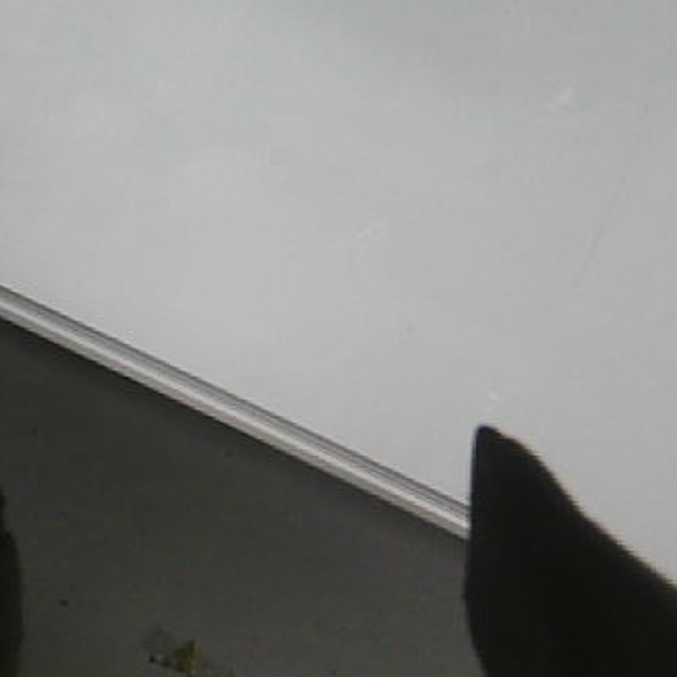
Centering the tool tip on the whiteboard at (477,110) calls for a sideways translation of 8.7cm to the right.
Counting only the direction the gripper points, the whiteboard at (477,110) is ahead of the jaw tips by 27.8cm.
